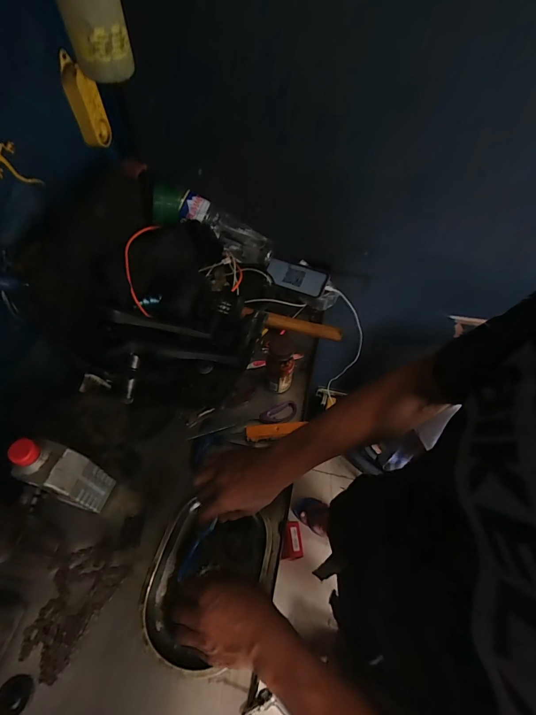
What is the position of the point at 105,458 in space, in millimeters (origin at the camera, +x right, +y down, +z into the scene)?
(-275, 170, 587)

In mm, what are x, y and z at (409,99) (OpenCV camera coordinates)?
(186, -339, 457)

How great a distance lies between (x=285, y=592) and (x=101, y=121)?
137.2 centimetres

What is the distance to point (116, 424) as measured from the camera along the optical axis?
23.82 inches

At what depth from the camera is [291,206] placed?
2.359ft

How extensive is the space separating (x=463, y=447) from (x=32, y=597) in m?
0.588

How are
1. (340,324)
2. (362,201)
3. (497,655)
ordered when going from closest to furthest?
(497,655) < (362,201) < (340,324)

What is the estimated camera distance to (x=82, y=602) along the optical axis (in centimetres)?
47.8

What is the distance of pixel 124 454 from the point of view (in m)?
0.603

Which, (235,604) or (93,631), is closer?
(235,604)

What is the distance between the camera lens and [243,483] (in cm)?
46.2

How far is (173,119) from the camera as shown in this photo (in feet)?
2.025

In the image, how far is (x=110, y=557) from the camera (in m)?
0.513

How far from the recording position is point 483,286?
859 mm

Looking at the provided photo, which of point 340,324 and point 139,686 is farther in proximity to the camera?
point 340,324

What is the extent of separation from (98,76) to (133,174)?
14.42 inches

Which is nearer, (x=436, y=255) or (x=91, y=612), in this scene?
(x=91, y=612)

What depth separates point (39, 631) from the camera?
1.508 feet

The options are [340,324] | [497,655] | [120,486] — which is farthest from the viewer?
[340,324]

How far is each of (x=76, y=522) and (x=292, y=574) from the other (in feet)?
2.958

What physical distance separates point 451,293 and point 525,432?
74.1 cm

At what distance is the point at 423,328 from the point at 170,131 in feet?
2.554

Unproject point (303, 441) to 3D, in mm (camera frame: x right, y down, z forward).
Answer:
(49, 115, 475)
